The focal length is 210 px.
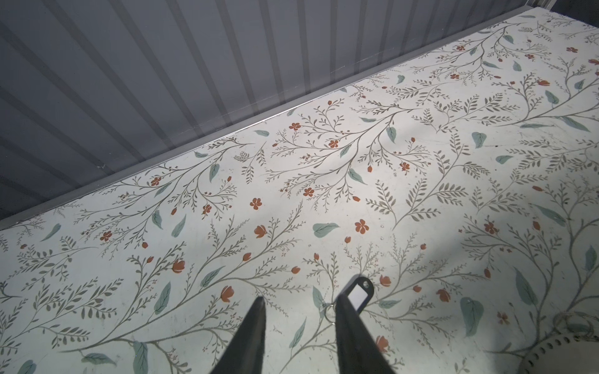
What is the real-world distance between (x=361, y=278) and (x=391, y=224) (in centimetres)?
7.3

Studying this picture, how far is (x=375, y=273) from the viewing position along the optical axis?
229mm

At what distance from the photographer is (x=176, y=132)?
379 millimetres

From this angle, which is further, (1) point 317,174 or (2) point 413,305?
(1) point 317,174

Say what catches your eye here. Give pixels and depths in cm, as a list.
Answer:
- tag [359,293]: 21.7 cm

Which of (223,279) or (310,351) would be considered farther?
(223,279)

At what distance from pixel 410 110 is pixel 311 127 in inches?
6.49

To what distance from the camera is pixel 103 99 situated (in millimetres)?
300

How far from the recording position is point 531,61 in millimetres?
375

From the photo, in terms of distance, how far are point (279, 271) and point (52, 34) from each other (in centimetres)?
35.9

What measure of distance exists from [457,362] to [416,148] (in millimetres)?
235

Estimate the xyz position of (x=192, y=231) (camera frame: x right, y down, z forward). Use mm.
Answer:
(-144, 55, 281)

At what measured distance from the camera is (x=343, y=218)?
0.265m

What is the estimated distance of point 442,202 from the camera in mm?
261

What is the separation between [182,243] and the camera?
0.274 m

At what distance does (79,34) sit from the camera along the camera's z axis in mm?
246

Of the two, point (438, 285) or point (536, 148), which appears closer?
point (438, 285)

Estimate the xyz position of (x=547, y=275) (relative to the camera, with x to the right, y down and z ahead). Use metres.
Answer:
(0.247, 0.083, 0.209)
